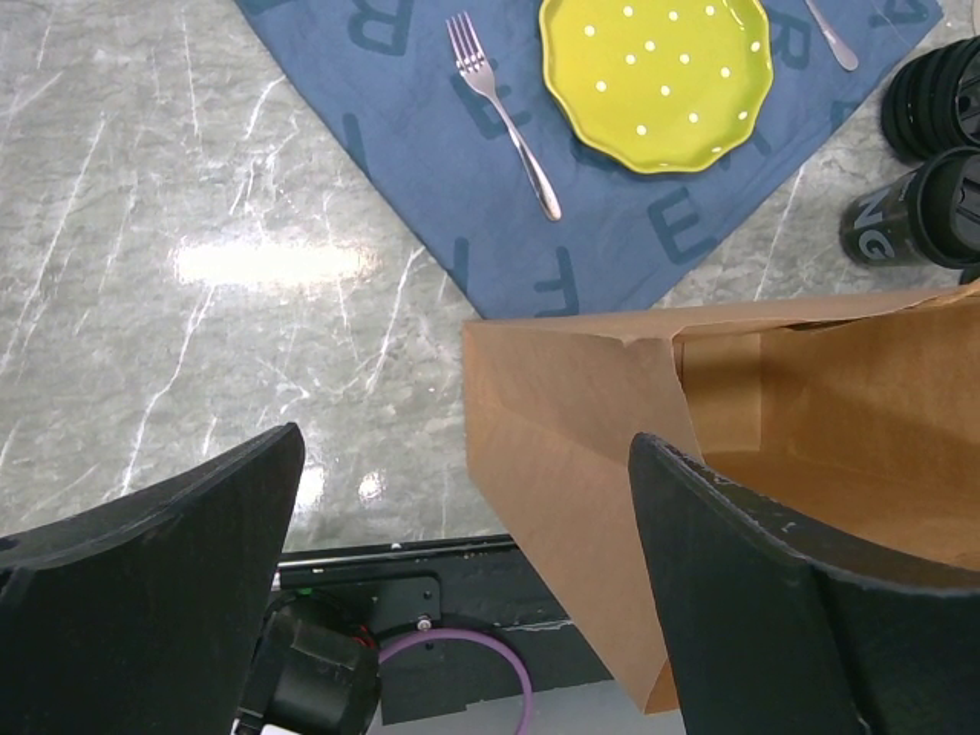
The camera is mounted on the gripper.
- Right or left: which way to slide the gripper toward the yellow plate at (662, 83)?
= right
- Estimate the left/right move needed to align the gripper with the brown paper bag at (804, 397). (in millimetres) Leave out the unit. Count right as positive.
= 243
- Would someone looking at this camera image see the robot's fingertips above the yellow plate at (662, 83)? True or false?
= false
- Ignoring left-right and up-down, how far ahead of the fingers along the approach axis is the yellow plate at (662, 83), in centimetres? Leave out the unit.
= 40.3
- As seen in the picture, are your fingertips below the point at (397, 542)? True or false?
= false
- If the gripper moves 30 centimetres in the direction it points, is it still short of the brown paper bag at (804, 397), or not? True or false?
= false
